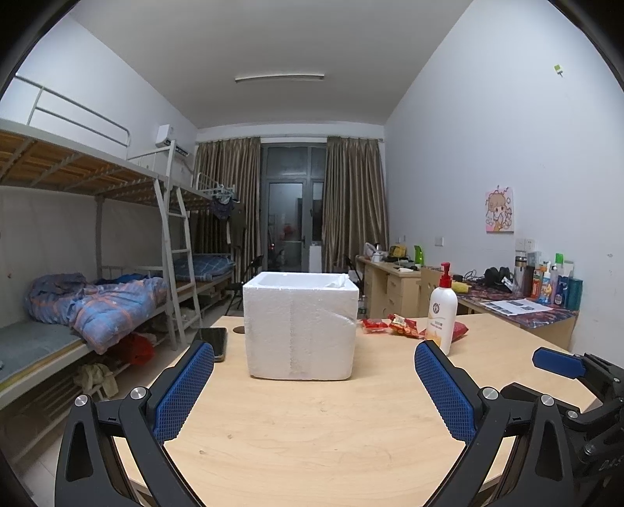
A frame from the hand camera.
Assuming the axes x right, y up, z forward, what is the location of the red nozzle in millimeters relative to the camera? (272, -19, 444)
